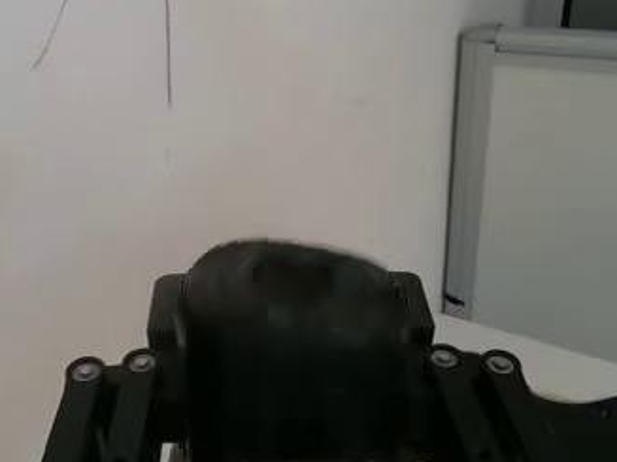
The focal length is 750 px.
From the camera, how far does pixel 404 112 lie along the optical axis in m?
0.611

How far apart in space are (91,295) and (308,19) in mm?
205

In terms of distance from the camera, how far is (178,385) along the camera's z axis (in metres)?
0.159

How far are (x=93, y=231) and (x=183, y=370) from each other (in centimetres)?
16.8

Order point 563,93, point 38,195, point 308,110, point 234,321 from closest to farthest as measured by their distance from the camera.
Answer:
point 234,321 → point 38,195 → point 308,110 → point 563,93

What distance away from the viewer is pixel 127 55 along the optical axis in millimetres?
299

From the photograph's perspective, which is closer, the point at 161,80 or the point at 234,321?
the point at 234,321

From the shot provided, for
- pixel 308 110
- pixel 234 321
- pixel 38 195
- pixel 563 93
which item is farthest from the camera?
pixel 563 93

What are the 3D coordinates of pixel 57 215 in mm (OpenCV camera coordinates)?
(-101, -6, 292)

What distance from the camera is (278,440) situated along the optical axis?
0.497 feet

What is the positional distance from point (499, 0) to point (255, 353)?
2.422ft

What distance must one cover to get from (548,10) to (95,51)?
0.787 metres

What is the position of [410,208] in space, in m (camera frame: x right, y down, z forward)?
(0.091, -0.020, 0.681)

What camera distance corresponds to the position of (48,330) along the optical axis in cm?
30.7

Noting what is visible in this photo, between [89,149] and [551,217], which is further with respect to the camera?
[551,217]

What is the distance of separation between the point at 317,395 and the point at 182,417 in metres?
0.030

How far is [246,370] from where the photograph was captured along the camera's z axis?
6.11 inches

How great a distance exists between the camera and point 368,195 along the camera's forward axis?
0.581m

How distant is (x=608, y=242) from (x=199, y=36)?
517 millimetres

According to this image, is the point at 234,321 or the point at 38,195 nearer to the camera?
the point at 234,321

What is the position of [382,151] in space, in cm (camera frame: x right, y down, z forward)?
(5.6, -6.1, 58.1)

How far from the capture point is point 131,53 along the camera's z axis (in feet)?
0.988

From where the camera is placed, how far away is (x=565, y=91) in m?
0.680
